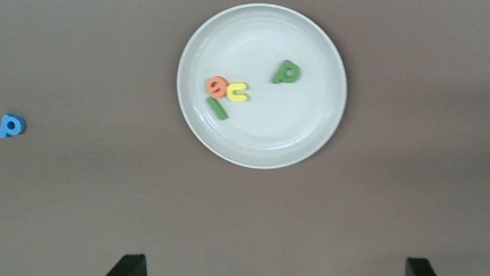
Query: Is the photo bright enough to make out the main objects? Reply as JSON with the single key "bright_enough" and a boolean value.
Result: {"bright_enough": true}
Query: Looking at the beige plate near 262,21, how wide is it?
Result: 20.1 centimetres
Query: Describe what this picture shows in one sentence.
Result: A pale round plate holding a few small colourful letter-shaped pieces sits on a plain brownish-grey surface, with a blue letter off to the left and dark gripper tips at the bottom edge.
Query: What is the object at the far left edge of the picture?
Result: It is a blue toy letter that looks like a P.
